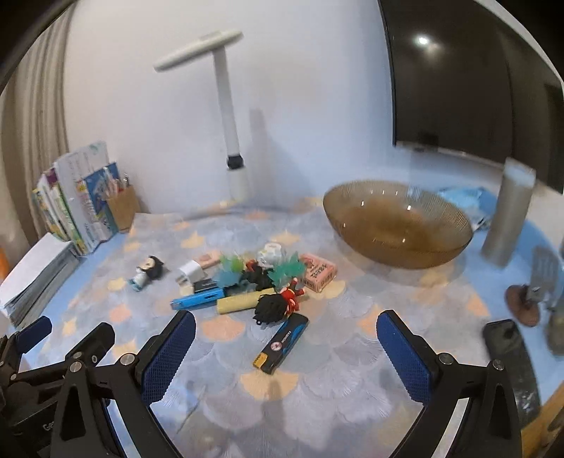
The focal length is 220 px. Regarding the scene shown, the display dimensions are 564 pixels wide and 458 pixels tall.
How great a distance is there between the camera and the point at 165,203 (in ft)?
1.882

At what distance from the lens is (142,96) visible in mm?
387

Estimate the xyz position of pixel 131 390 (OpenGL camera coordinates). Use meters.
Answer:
(-0.048, -0.045, -0.045)

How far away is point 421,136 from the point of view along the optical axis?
340mm

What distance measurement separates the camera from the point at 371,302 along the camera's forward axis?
10.20 inches

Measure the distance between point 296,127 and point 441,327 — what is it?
0.484m

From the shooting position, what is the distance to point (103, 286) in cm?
32.4

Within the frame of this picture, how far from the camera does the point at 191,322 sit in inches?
3.83

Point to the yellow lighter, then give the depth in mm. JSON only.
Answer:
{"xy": [243, 301], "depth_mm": 271}

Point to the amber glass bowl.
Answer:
[398, 226]

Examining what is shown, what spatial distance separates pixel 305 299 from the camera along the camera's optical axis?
278 mm

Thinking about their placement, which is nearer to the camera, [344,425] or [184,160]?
[344,425]

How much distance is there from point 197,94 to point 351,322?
1.883ft

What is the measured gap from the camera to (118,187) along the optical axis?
463 millimetres

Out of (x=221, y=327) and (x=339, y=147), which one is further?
(x=339, y=147)

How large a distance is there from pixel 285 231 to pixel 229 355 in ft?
0.866

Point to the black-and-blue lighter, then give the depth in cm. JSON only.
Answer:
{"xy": [282, 344], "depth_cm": 21.5}

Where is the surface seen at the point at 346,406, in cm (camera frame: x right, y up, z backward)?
(5.8, -14.6, -15.7)

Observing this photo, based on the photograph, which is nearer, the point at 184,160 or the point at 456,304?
the point at 456,304

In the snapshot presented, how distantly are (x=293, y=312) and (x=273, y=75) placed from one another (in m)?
0.488
